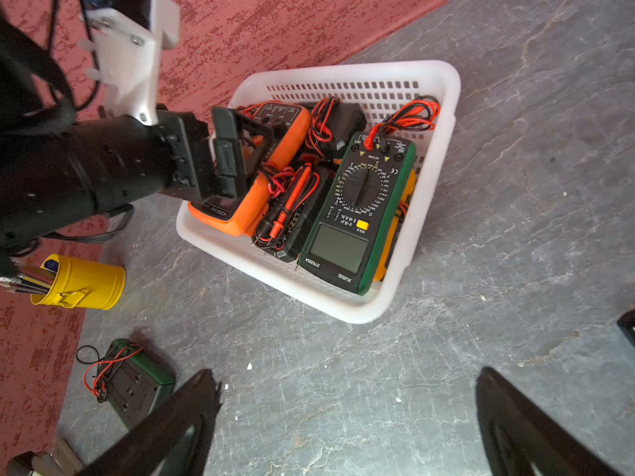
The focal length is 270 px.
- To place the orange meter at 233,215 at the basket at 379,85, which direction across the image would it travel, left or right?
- right
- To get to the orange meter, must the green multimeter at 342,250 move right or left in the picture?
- left
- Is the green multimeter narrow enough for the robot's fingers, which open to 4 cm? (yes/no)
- no
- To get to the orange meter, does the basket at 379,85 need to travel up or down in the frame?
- down
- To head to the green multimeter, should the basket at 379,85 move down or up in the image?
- down
